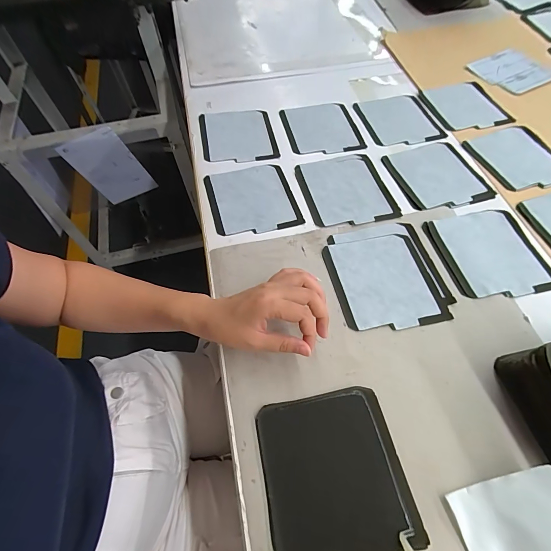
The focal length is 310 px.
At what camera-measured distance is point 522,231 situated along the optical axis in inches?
17.63

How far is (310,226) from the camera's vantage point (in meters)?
0.46

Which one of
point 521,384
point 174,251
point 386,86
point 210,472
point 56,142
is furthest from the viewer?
point 174,251

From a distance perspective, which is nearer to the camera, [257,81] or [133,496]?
[133,496]

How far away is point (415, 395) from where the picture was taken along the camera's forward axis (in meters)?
0.34

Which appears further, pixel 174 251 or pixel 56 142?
pixel 174 251

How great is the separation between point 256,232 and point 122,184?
0.57 meters

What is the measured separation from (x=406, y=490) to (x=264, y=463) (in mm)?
137

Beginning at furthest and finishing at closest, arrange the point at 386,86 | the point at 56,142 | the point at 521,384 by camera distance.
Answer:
the point at 56,142 > the point at 386,86 > the point at 521,384

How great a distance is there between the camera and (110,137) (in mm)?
720

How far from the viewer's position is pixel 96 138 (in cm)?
71.5

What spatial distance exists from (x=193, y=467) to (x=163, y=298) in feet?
0.97

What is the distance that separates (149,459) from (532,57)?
3.237 feet

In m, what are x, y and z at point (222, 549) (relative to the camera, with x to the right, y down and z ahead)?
(-0.067, 0.347, 0.396)

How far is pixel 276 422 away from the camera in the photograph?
32.5 centimetres

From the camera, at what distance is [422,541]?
275mm

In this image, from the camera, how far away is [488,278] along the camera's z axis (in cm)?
40.4

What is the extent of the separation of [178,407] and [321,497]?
26.2 cm

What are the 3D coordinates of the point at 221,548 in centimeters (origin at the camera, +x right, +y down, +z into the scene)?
(-6.8, 34.6, 39.7)

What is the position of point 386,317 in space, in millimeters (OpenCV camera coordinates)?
(136, 52, 384)

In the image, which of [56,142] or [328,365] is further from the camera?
[56,142]

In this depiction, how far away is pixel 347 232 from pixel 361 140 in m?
0.20

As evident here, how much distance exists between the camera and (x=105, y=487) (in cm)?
34.3
